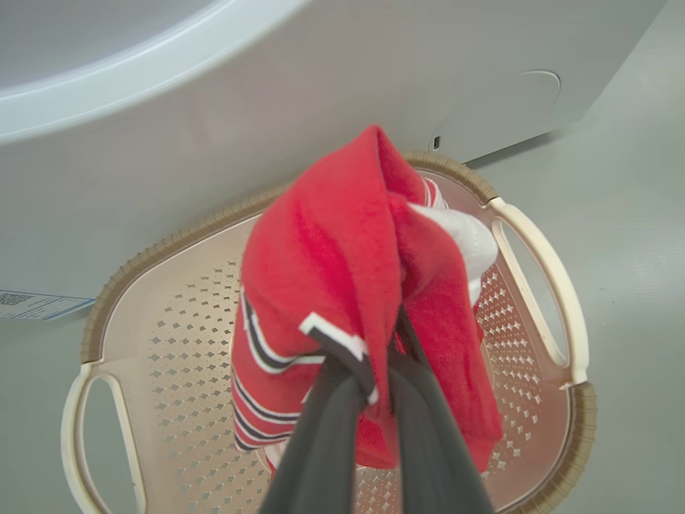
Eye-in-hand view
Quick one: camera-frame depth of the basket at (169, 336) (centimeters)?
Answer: About 27.7 centimeters
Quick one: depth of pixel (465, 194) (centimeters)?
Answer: About 20.6 centimeters
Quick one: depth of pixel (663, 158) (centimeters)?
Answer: About 37.4 centimeters
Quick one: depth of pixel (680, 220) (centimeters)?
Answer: About 35.8 centimeters
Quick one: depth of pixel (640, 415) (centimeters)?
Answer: About 31.8 centimeters
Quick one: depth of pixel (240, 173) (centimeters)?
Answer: About 23.9 centimeters
